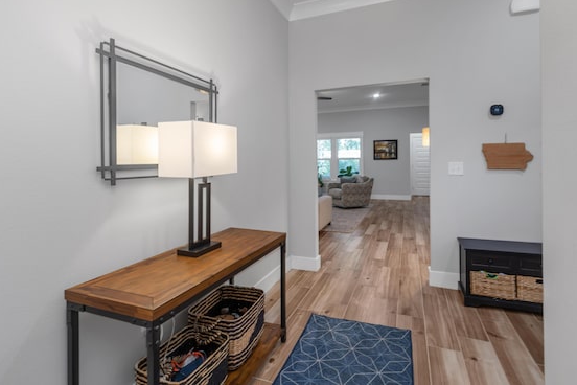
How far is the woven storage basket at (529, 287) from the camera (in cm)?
248.6
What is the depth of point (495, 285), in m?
2.564
